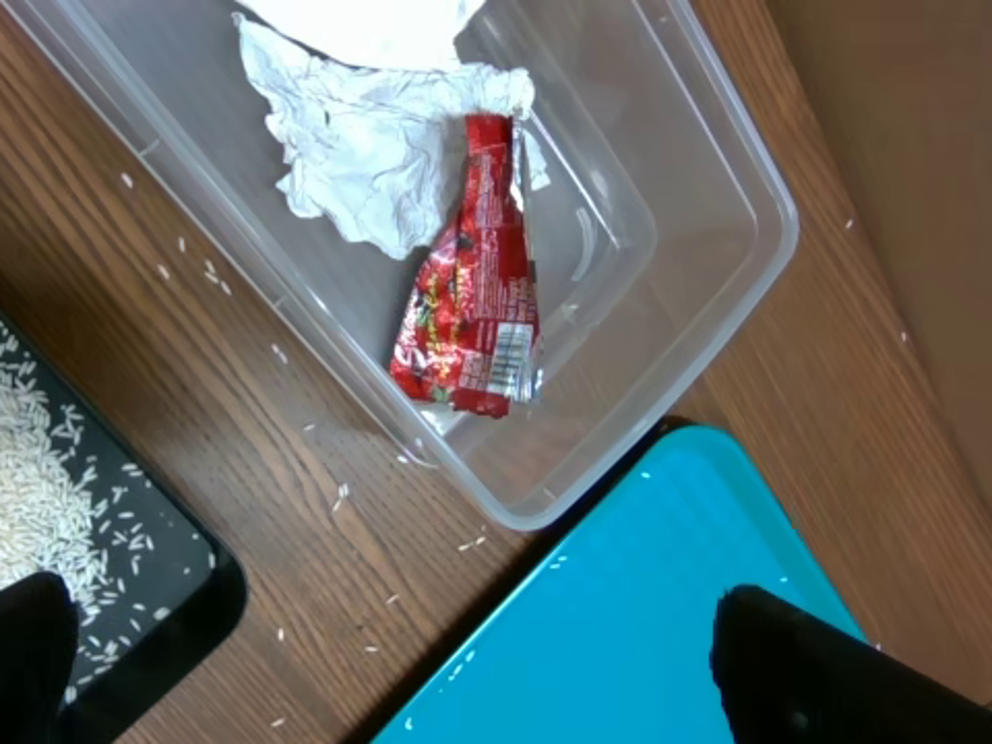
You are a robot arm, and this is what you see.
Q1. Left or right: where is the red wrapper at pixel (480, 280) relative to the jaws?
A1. Right, judging by the image.

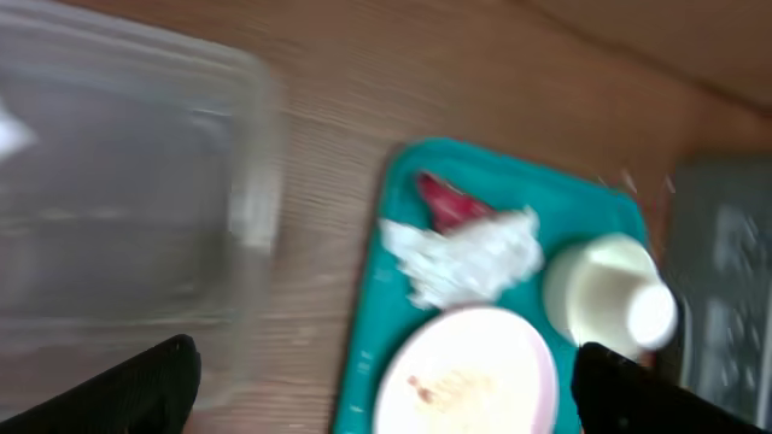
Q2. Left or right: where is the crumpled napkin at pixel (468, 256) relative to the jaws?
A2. Right, judging by the image.

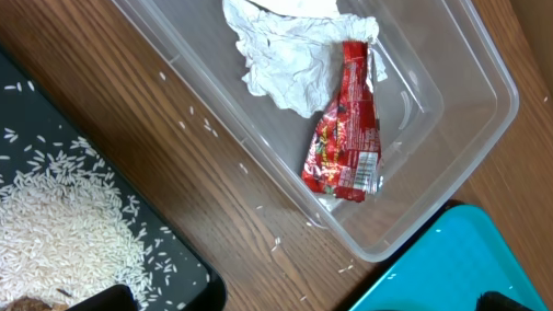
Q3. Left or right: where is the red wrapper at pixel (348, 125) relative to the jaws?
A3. Right, judging by the image.

